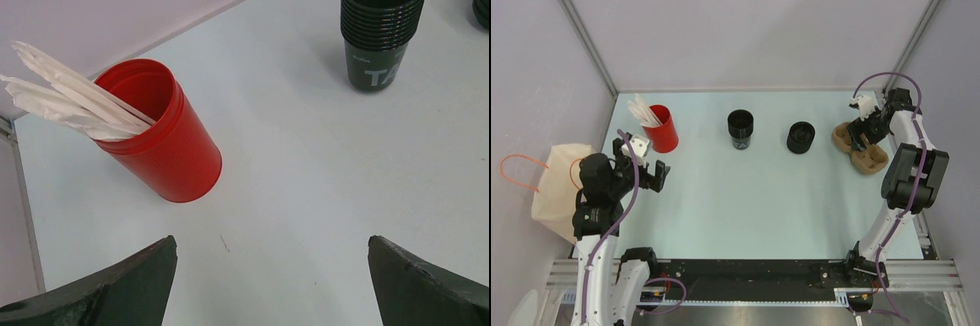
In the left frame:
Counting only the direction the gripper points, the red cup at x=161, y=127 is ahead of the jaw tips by 0.185 meters.
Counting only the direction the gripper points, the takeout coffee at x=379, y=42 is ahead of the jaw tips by 0.294 meters.
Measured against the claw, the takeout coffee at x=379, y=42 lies right.
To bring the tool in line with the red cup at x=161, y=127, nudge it left.
